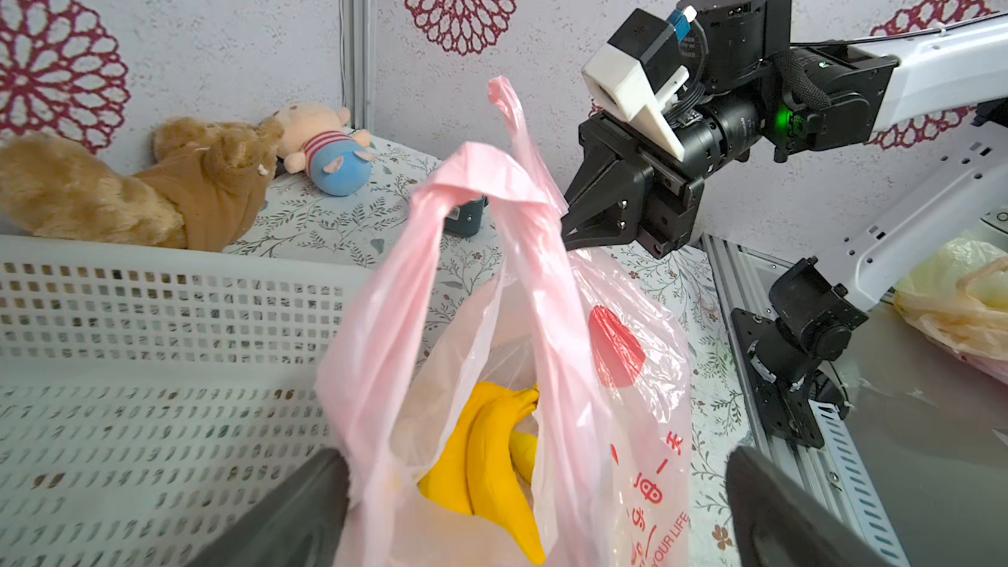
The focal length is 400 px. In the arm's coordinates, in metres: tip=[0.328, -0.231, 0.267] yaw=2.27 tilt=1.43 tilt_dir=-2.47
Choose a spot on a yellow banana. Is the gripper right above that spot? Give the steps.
Yellow banana: pixel (493, 484)
Where the gripper would land: below the image
Error right in the image: about 0.004 m
Error up in the image: about 0.084 m
Image right, in the arm's axes = (cos(yaw), sin(yaw)) = (cos(2.27), sin(2.27)) = (-0.644, 0.765)
Image up, in the arm's axes = (-sin(yaw), cos(yaw)) = (-0.765, -0.644)
Move = error right * image right + error up * image up = 0.004 * (-0.644, 0.765) + 0.084 * (-0.765, -0.644) = (-0.067, -0.051) m
Target = tip + move = (0.328, -0.231) + (-0.067, -0.051) = (0.261, -0.282) m
Distance to move = sqrt((-0.067)^2 + (-0.051)^2) = 0.084 m
Lined up (within 0.02 m)? 0.084 >= 0.02, so no
